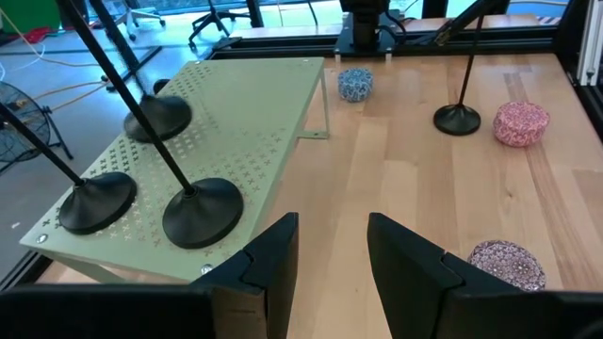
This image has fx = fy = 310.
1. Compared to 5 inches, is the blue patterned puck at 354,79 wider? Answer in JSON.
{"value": false}
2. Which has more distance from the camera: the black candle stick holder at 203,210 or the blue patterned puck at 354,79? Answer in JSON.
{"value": "blue patterned puck"}
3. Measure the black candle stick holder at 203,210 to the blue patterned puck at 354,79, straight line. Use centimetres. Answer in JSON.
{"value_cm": 40.1}
